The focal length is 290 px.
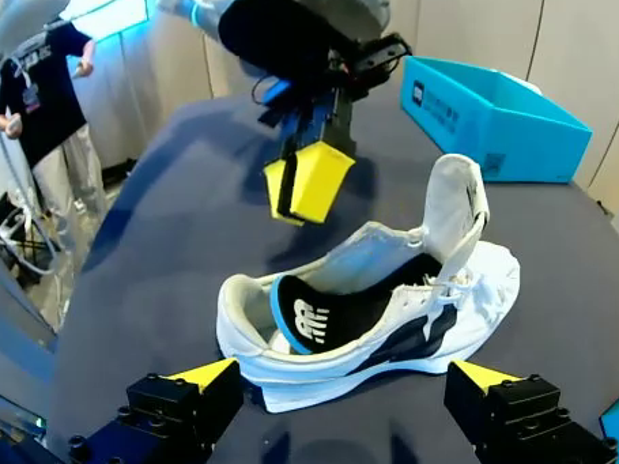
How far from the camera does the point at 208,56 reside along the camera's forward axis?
1585mm

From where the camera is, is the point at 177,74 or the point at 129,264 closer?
the point at 129,264

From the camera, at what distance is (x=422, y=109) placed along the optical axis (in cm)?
55.0

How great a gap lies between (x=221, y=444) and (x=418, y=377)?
0.614 feet

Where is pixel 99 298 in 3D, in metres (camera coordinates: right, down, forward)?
(-0.289, 0.080, 0.306)

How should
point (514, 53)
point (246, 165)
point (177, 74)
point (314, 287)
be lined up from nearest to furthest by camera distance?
point (314, 287) → point (246, 165) → point (514, 53) → point (177, 74)

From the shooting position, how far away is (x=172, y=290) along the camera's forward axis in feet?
1.013

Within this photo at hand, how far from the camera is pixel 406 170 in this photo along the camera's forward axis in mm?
446

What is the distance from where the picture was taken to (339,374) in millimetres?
178

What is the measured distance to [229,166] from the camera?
0.490 meters

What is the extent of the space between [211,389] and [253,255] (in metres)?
0.264

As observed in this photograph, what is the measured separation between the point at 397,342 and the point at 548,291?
25.4 cm

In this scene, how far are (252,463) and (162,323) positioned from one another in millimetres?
177

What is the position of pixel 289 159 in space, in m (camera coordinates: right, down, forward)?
(-0.013, -0.045, 0.175)

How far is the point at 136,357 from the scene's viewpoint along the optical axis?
248 mm

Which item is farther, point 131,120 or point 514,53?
point 131,120

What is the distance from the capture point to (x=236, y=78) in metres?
1.687

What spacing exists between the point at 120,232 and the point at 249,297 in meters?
0.349

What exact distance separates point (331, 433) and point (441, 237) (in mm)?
179

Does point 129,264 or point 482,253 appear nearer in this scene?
point 482,253

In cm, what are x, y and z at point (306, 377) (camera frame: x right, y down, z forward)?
(-0.4, 9.5, 17.1)

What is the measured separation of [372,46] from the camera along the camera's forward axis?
0.468 feet

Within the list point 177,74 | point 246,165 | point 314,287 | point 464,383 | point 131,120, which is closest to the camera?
point 464,383
